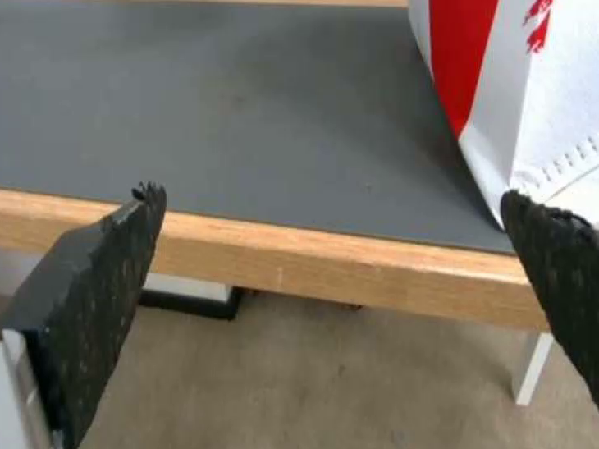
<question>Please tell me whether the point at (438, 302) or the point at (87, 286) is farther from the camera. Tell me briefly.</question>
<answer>Farther: the point at (438, 302)</answer>
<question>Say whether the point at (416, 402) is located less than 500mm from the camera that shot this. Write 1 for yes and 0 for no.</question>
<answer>0</answer>
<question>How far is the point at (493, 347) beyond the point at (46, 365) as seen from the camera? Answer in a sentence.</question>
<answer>It's 1097mm farther away.</answer>
